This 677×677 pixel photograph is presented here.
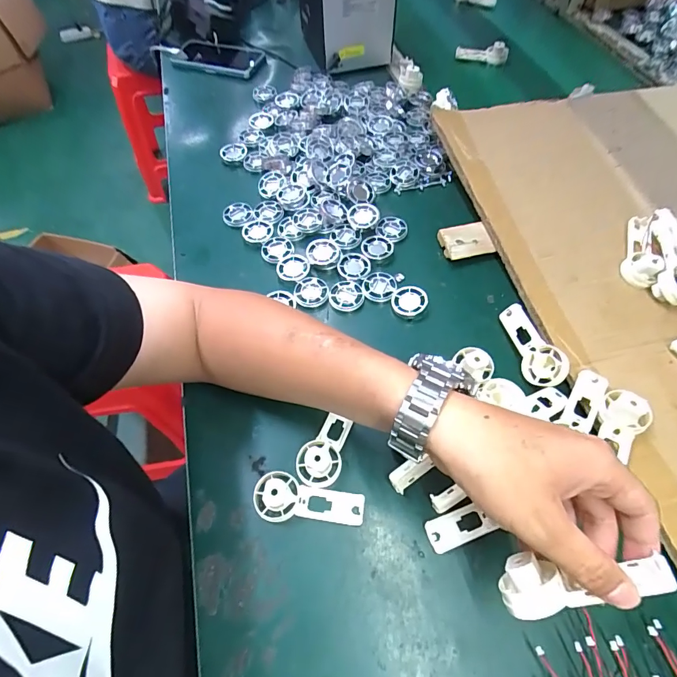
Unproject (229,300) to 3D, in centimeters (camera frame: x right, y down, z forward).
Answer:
(-9.4, -3.3, 34.5)

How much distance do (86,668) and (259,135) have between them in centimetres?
62.2

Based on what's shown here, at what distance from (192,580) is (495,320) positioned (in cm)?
38.1

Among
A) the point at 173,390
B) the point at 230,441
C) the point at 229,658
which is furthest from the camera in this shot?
the point at 173,390

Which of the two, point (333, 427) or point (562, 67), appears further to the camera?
point (562, 67)

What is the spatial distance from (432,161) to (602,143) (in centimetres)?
24.2

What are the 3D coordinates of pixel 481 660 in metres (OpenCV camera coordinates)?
(0.104, 0.233, 0.289)

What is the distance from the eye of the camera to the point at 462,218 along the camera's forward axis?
50.2 centimetres

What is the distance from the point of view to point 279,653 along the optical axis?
295mm

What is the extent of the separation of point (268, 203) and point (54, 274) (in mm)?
319

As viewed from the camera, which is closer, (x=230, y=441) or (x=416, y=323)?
(x=230, y=441)

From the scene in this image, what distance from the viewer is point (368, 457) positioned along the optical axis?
0.37 m

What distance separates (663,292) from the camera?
1.413 ft

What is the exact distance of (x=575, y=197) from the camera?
504 mm

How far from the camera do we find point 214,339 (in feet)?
1.08

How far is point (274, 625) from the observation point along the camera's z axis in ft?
0.99

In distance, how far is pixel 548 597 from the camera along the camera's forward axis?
233mm

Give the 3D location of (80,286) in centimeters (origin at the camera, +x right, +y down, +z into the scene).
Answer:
(-17.3, -3.5, 26.7)

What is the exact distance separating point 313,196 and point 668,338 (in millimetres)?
435

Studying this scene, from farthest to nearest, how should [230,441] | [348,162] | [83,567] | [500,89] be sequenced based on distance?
[500,89] → [348,162] → [230,441] → [83,567]

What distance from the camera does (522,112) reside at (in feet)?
1.95

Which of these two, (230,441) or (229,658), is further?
(230,441)

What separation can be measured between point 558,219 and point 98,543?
549 mm
